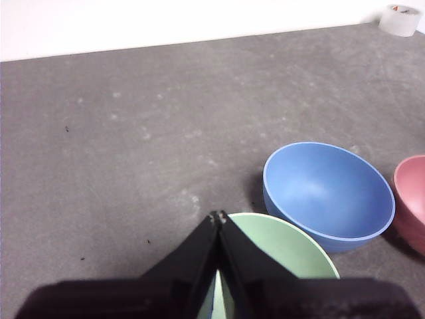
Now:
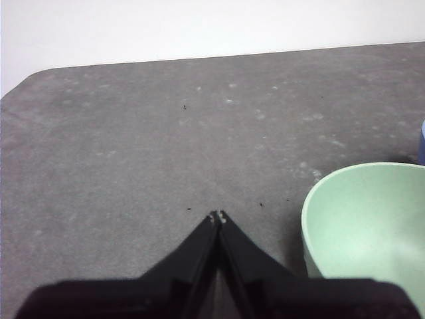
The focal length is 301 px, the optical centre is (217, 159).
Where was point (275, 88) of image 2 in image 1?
[160, 97]
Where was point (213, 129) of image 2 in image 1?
[100, 157]
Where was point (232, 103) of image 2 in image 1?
[118, 119]
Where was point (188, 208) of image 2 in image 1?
[82, 258]
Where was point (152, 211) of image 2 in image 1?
[46, 268]
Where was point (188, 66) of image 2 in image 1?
[66, 66]
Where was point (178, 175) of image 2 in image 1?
[69, 220]
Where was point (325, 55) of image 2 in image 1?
[205, 50]
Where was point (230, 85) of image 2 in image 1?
[114, 94]
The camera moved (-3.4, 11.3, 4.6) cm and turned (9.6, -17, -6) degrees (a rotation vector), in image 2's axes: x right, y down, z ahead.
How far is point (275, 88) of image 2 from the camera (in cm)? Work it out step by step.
Same point in image 1: (160, 97)
Lens distortion: small
Corrected for the turn = (160, 97) rotated by (-9.6, 17, 6) degrees = (254, 148)
Disparity in y = 148 - 88 = 60 px
Pixels from centre = 148 - 159 = -11 px
Depth = (focal length * move down - pixels from centre * move ahead) / disparity = (301 * 11.3 - (-11) * 4.6) / 60 = (3401.3 - (-50.6)) / 60 = 3451.9 / 60 = 57.5 cm
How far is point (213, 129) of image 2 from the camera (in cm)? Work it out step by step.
Same point in image 1: (100, 157)
Lens distortion: small
Corrected for the turn = (100, 157) rotated by (-9.6, 17, 6) degrees = (192, 199)
Disparity in y = 199 - 129 = 70 px
Pixels from centre = 199 - 159 = 40 px
Depth = (focal length * move down - pixels from centre * move ahead) / disparity = (301 * 11.3 - 40 * 4.6) / 70 = (3401.3 - 184) / 70 = 3217.3 / 70 = 46.0 cm
